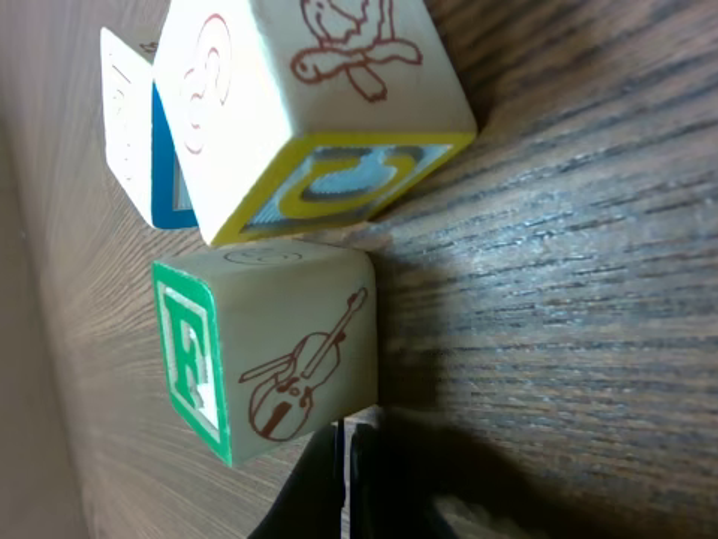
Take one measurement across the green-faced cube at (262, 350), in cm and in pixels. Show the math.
Physical size ~ 4.0 cm
Opposite edges: (165, 364), (375, 336)
Size in the image = sqrt((375 - 165)**2 + (364 - 336)**2) = 212 px
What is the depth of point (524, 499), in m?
0.07
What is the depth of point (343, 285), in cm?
8.2
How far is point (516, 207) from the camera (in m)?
0.06
